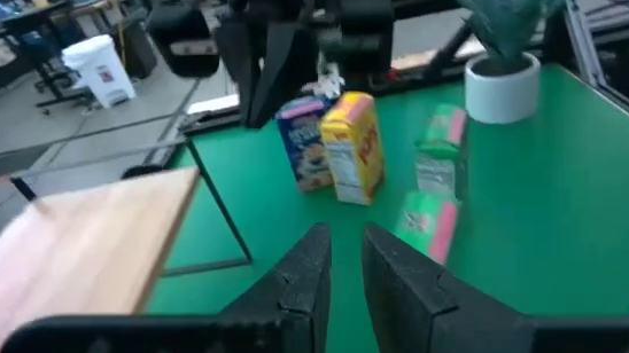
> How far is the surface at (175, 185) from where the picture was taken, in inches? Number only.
13.8
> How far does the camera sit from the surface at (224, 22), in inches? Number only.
10.5
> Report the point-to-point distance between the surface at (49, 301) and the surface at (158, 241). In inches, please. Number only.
3.3
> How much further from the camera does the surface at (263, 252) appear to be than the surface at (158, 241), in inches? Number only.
6.7
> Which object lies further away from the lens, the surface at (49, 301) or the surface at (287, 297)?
surface at (49, 301)
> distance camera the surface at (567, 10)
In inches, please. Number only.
23.6
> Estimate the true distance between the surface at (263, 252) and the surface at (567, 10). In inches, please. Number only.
24.2
